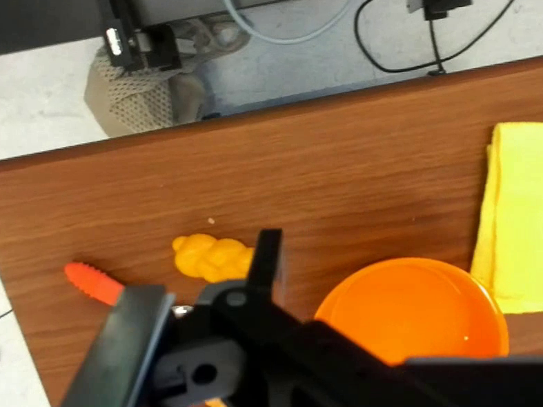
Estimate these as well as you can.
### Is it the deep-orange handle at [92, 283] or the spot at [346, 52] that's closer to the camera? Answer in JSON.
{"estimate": "deep-orange handle at [92, 283]"}

